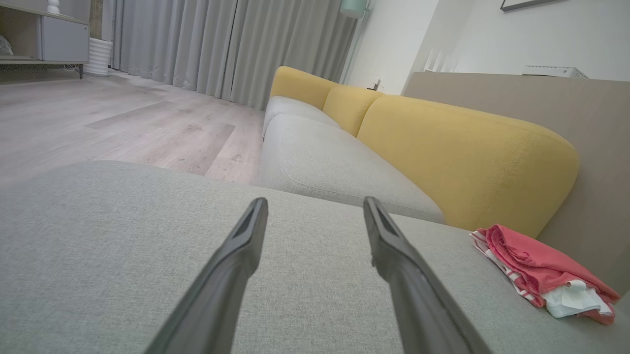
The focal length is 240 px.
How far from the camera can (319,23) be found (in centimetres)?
318.9

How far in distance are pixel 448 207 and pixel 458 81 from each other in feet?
2.903

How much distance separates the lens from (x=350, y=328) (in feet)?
0.706

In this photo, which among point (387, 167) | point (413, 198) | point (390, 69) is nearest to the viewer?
point (413, 198)

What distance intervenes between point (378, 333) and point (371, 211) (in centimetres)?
17.9

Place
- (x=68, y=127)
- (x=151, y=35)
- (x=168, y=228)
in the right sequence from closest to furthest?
(x=168, y=228), (x=68, y=127), (x=151, y=35)

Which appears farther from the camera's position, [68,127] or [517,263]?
[68,127]

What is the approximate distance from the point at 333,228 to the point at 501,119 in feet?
2.493

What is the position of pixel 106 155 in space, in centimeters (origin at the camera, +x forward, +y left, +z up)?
(107.4, 95.9, 14.9)

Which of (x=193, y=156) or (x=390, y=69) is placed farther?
(x=390, y=69)

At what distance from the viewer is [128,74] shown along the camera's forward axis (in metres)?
2.906

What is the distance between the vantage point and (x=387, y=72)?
213.5 centimetres

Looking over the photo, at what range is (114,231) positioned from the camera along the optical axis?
9.37 inches

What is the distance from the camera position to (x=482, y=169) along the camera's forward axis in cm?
72.2

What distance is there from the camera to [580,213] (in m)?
0.692

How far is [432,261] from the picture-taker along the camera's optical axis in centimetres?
35.3

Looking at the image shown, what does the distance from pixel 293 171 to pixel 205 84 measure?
10.673 ft

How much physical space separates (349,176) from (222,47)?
327.1 cm

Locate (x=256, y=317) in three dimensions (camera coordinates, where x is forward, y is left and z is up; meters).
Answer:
(0.199, 0.049, -0.109)

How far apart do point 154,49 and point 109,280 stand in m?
3.808

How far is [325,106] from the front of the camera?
8.819 ft

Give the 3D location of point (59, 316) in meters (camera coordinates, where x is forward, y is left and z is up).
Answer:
(0.155, 0.177, -0.090)

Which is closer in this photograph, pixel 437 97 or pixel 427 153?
pixel 427 153
